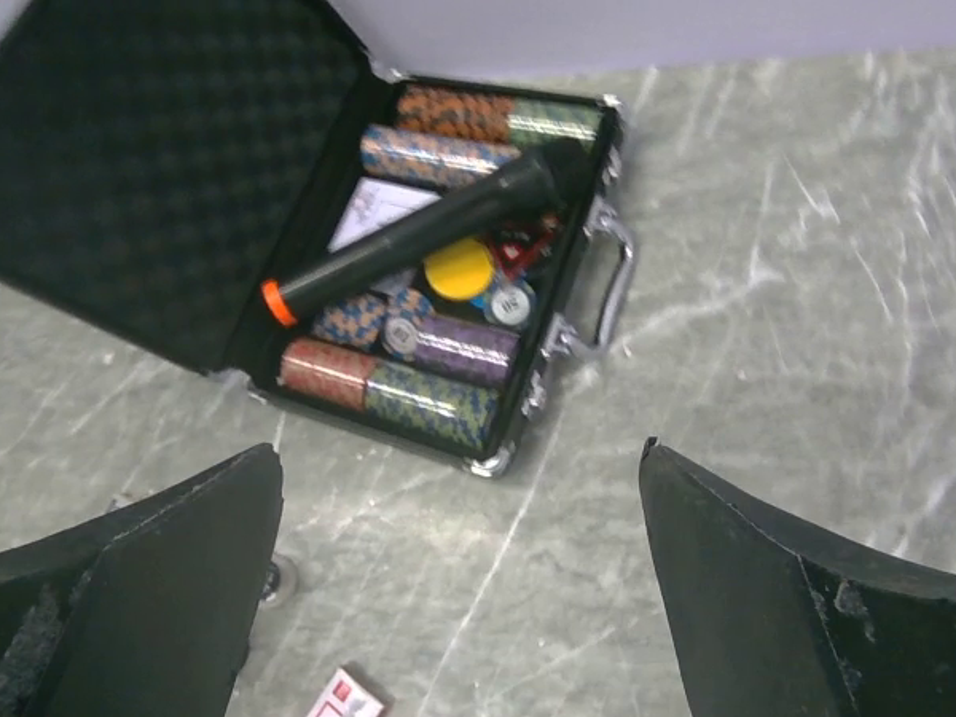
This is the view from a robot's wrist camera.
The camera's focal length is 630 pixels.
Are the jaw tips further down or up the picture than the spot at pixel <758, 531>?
up
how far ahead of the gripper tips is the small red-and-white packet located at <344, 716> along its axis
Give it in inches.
0.2
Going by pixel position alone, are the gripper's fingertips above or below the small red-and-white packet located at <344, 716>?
above
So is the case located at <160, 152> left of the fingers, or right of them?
left
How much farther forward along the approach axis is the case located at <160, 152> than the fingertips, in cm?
29.0
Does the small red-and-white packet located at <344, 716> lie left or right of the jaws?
left
